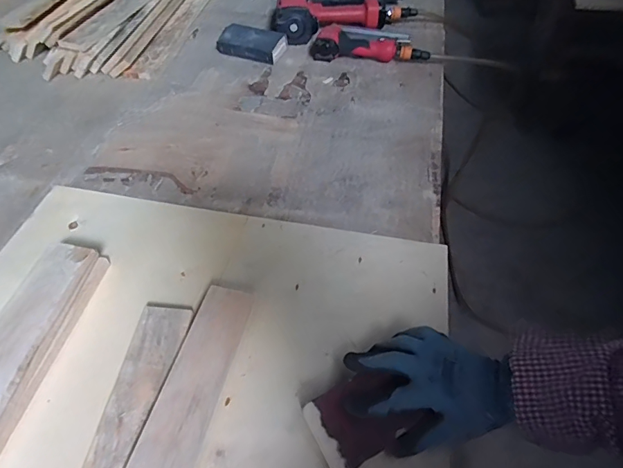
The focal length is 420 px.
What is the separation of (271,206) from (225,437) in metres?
0.339

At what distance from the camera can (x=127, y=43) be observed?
2.932 feet

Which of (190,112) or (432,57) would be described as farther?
(432,57)

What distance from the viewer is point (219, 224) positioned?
0.618 metres

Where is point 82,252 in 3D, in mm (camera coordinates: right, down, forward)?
(-286, 23, 526)

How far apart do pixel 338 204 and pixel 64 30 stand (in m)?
0.673

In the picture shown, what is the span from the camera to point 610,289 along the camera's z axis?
146.1 cm

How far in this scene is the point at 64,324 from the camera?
0.501 metres

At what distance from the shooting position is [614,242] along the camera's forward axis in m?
1.541

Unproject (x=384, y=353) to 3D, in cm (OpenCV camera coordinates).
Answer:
(7.7, 12.5, 44.2)

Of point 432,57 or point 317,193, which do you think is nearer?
point 317,193

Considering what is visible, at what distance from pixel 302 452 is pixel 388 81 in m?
0.712

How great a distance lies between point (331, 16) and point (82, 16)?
21.06 inches

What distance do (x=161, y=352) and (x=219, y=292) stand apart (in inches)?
3.66

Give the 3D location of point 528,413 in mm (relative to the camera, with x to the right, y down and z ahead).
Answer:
(186, 154, 361)

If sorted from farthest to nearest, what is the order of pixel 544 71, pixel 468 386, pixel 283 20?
1. pixel 544 71
2. pixel 283 20
3. pixel 468 386

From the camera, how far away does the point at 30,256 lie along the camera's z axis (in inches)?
22.77

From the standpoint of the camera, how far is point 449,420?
0.402 m

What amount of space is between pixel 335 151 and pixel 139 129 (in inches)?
14.36

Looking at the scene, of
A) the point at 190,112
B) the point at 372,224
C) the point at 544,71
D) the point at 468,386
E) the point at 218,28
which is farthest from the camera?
the point at 544,71

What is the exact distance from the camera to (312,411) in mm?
427

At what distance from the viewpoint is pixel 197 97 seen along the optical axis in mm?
838

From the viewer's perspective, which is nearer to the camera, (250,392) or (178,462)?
(178,462)
